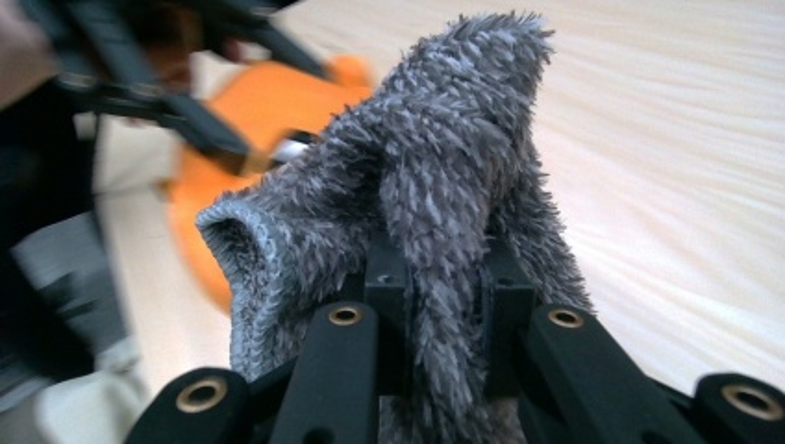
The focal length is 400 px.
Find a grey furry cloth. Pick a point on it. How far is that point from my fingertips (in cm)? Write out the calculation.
Where the fingertips would meet: at (423, 245), depth ≈ 11.2 cm
Grey furry cloth: at (417, 169), depth ≈ 8.3 cm
Forward = object depth − fingertip depth = 8.3 − 11.2 = -2.9 cm
Right of the fingertips ≈ -0.4 cm
Down from the fingertips ≈ -1.7 cm
Straight-line distance = √(forward² + right² + down²) = √((-2.9)² + (-0.4)² + (-1.7)²) = 3.4 cm
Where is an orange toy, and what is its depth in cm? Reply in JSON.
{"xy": [276, 102], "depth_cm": 17.4}
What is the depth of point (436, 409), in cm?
7.5
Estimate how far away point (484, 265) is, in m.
0.080
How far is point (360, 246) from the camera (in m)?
0.093
